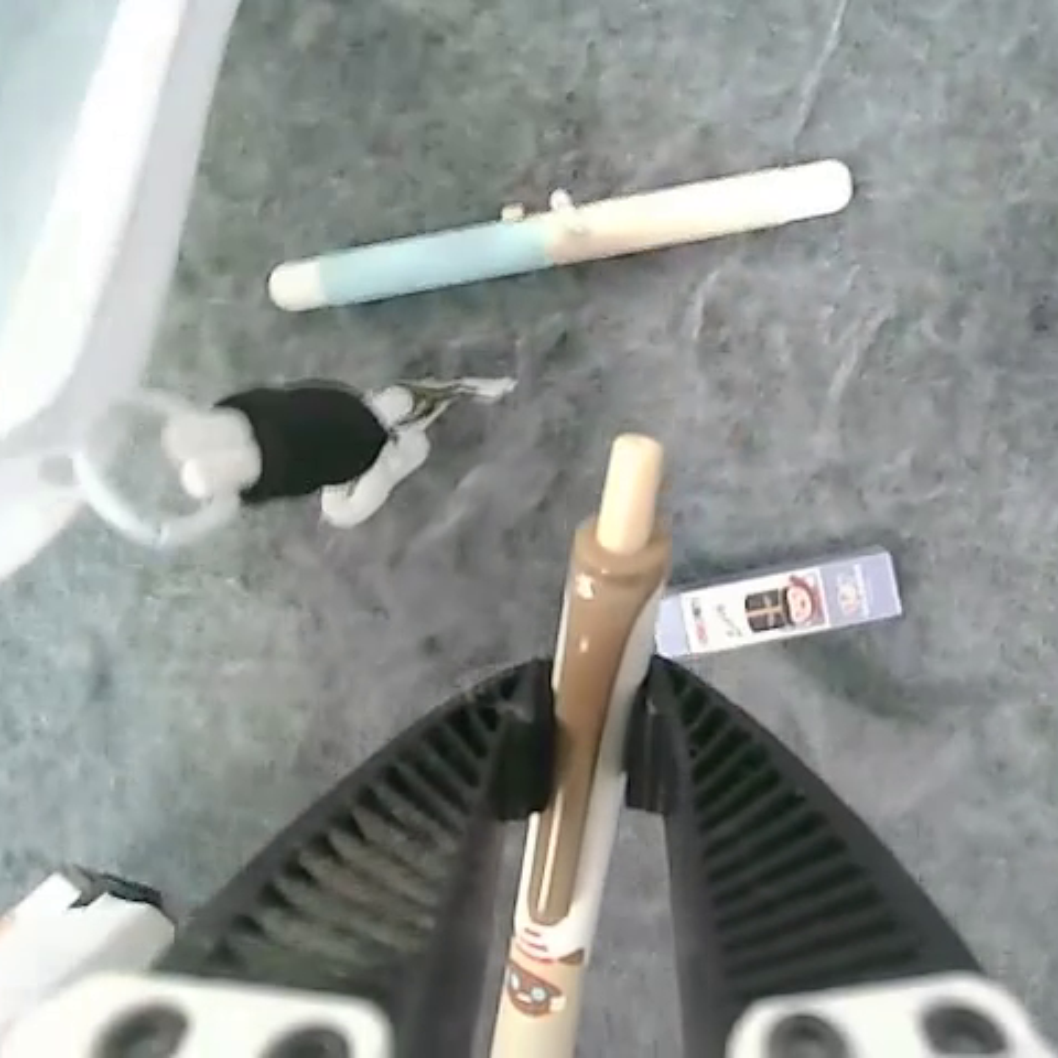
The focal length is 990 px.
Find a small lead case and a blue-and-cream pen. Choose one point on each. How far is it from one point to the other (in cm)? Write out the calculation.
Small lead case: at (781, 600), depth ≈ 25.1 cm
Blue-and-cream pen: at (558, 234), depth ≈ 23.5 cm
Offset across the image ≈ 10.3 cm
Depth offset = 25.1 - 23.5 = 1.6 cm
Distance = sqrt(offset across the image^2 + depth offset^2) = sqrt(10.3^2 + 1.6^2) = 10.4 cm
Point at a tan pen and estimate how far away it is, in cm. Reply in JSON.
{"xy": [605, 578], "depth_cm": 11.4}
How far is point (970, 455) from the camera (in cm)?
24.2
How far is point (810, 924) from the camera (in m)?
0.09
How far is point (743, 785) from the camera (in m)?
0.11
